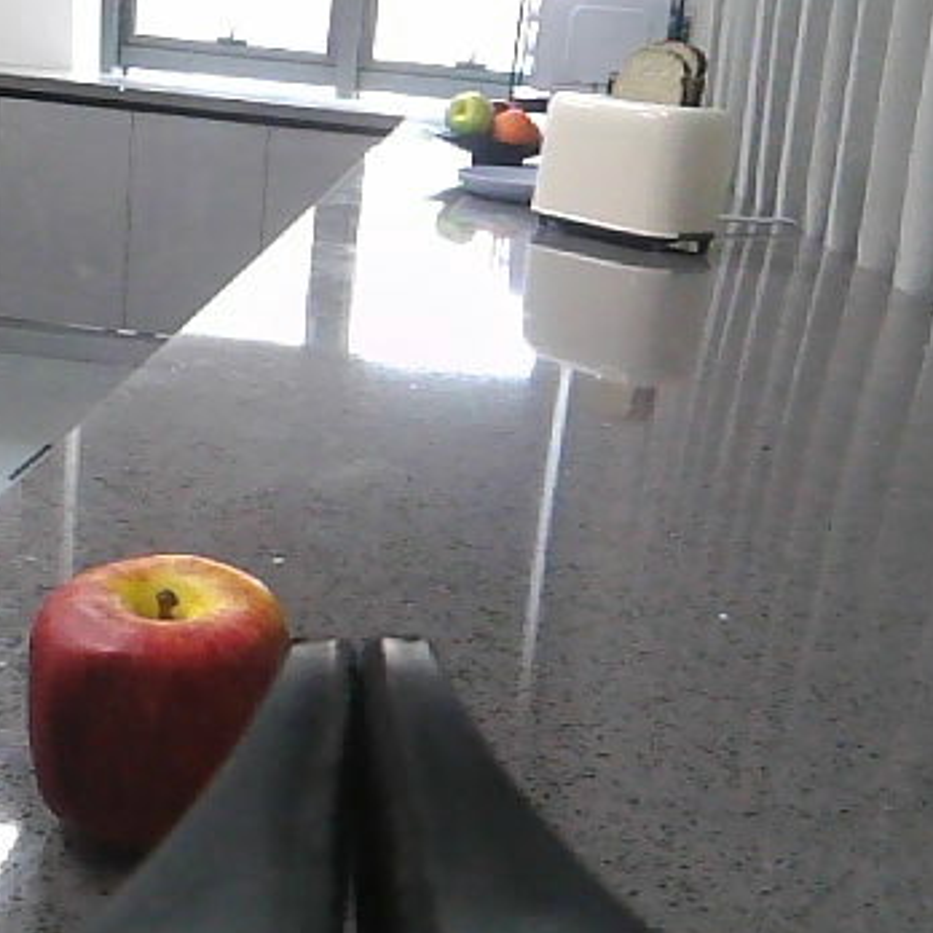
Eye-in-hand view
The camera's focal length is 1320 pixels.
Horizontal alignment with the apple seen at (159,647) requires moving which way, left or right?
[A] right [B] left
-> B
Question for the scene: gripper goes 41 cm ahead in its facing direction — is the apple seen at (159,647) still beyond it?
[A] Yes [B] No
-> B
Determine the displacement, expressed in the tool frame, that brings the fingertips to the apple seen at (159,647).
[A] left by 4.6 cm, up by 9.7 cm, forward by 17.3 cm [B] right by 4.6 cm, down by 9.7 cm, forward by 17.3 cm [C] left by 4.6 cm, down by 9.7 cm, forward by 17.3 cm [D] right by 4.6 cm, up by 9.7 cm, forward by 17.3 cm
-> C
